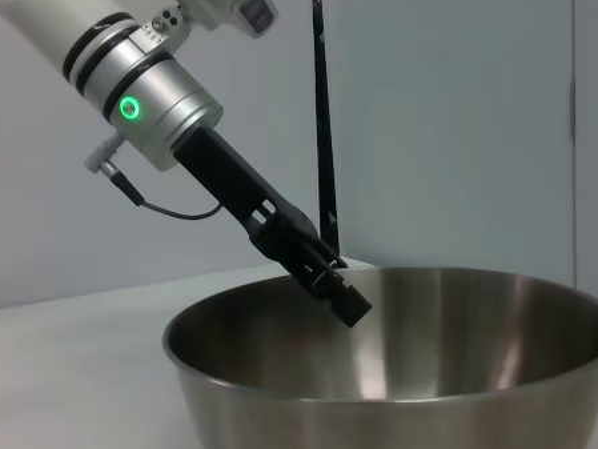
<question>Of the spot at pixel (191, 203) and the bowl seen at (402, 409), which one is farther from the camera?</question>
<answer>The spot at pixel (191, 203).</answer>
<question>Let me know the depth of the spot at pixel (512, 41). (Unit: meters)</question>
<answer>0.696 m.</answer>
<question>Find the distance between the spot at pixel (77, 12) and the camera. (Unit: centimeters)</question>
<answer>47.9 cm.</answer>
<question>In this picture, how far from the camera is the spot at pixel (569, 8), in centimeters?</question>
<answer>63.4 cm.</answer>
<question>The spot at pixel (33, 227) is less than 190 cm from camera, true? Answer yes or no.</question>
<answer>Yes.</answer>
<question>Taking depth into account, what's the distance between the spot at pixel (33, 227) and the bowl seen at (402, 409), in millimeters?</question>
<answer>632 mm.</answer>
